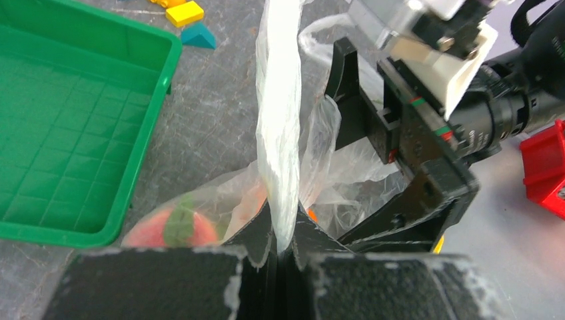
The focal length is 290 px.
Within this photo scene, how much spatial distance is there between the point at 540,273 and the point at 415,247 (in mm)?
457

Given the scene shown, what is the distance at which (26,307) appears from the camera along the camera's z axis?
9.36 inches

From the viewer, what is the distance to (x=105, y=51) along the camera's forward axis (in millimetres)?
348

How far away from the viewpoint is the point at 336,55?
20.7 cm

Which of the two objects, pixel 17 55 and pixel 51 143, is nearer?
pixel 51 143

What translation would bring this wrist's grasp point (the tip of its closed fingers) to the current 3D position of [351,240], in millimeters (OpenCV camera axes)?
(46, 35, 46)

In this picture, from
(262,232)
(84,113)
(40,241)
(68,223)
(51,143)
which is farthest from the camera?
(84,113)

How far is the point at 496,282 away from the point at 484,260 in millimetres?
33

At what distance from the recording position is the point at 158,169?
32.4 centimetres

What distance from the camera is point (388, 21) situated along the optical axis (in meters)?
0.122

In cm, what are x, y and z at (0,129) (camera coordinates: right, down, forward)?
(-28.3, -3.1, 28.3)

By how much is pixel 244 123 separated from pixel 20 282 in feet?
0.893

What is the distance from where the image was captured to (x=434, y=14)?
0.117m

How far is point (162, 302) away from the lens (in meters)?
0.030

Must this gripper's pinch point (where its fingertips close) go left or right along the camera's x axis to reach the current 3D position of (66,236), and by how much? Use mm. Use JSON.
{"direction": "left", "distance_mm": 165}

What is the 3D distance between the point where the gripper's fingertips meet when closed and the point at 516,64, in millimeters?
165

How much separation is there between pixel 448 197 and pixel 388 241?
0.216 feet

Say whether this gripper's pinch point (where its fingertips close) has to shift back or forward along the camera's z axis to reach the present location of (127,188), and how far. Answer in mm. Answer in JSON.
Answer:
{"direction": "forward", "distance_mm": 97}

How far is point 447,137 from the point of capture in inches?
5.72

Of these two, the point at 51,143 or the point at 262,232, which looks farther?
the point at 51,143

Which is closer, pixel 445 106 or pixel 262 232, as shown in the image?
pixel 262 232

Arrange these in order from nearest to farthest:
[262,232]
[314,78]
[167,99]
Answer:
[262,232] → [167,99] → [314,78]

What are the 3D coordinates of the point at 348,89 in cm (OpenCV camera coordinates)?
(4.6, -5.5, 22.0)

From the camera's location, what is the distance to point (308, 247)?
79 mm

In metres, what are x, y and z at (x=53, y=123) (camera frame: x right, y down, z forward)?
(-0.247, -0.040, 0.302)

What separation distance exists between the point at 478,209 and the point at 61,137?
603 mm

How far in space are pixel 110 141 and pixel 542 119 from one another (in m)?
0.380
